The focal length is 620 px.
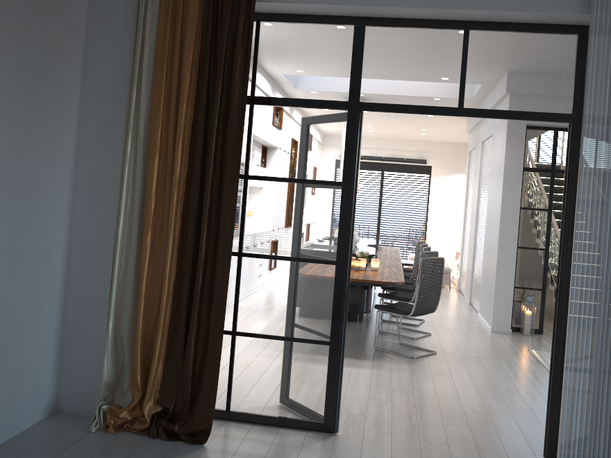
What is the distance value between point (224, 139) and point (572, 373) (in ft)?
8.07

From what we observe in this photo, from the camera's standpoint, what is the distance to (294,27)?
399 centimetres

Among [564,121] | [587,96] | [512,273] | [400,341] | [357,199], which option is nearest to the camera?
[587,96]

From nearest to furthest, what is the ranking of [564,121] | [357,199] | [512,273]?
[564,121], [512,273], [357,199]

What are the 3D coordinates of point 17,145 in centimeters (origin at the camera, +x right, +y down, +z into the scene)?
(-158, -46, 338)

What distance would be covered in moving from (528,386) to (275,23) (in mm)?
3819

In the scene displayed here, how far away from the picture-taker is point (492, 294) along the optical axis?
8047 mm

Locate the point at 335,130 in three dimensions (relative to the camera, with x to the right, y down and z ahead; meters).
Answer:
(0.19, -0.64, 3.97)

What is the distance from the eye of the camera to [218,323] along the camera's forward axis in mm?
3679

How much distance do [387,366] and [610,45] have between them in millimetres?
3477

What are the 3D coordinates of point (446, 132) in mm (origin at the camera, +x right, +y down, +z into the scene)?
(3278, -2242, 14214)

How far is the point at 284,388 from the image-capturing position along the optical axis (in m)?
4.08

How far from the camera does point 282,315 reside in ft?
13.3

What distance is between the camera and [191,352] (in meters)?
3.75

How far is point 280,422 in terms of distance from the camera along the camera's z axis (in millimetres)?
4077

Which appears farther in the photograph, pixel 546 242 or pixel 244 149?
pixel 546 242

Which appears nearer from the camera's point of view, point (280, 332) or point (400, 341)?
point (280, 332)

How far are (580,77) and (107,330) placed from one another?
3318mm

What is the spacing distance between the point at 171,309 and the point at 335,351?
1079 millimetres

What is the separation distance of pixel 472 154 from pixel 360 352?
6.38m

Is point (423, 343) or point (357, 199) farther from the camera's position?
point (357, 199)

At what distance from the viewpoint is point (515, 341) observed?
7431 mm

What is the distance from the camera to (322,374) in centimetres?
404
